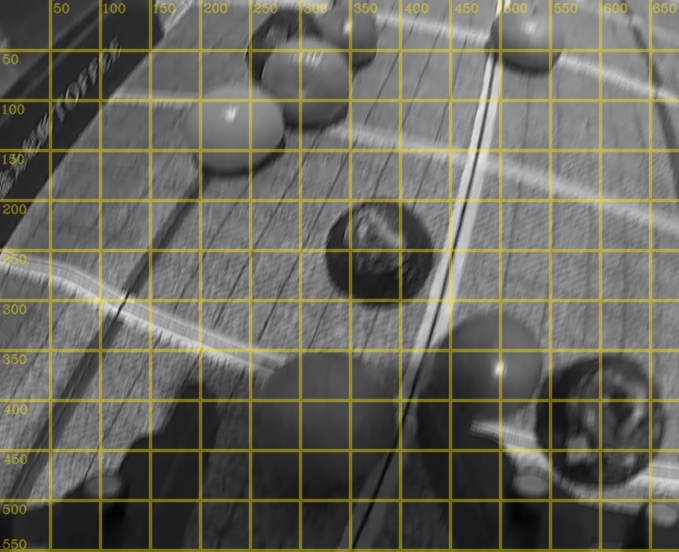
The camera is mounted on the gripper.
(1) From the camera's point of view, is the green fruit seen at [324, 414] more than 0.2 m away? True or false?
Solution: false
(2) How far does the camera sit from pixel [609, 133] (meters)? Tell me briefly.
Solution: Looks like 0.199 m.
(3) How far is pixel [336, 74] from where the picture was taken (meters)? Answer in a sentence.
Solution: I'd say 0.179 m.
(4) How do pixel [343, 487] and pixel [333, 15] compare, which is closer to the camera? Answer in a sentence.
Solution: The nearer one is pixel [343, 487].
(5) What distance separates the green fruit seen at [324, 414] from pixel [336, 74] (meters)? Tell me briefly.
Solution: Estimated: 0.137 m.
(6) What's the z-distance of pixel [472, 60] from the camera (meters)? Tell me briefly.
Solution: Depth: 0.229 m.
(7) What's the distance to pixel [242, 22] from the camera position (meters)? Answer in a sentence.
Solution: It's roughly 0.257 m from the lens.
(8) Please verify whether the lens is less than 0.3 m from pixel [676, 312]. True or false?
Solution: true
